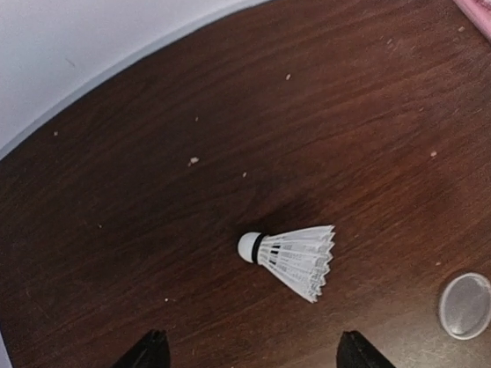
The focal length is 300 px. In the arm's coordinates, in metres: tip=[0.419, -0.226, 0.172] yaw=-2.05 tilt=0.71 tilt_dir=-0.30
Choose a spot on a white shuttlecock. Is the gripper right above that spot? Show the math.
White shuttlecock: pixel (298, 255)
Going straight down, the gripper lands at: (281, 303)
Error right in the image ≈ 0.016 m
Error up in the image ≈ 0.041 m
Image right, in the arm's axes = (cos(yaw), sin(yaw)) = (cos(-2.05), sin(-2.05)) = (-0.461, -0.887)
Image up, in the arm's axes = (-sin(yaw), cos(yaw)) = (0.887, -0.461)
Move = error right * image right + error up * image up = 0.016 * (-0.461, -0.887) + 0.041 * (0.887, -0.461) = (0.029, -0.033) m
Target = tip + move = (0.419, -0.226) + (0.029, -0.033) = (0.448, -0.259) m
Length of the move = sqrt(0.029^2 + (-0.033)^2) = 0.044 m
Lined up (within 0.02 m)? 0.044 >= 0.02, so no
